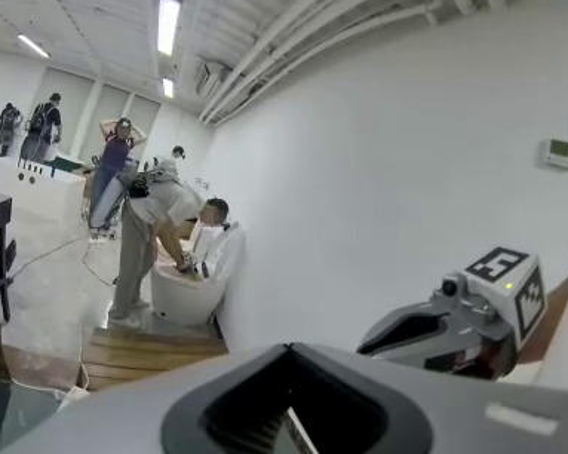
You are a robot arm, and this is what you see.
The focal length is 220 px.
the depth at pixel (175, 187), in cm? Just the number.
150.0
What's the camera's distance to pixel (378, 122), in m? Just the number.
1.040
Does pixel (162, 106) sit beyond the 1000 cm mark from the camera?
No
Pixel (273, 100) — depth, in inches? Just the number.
92.1
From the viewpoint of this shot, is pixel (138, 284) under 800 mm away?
No
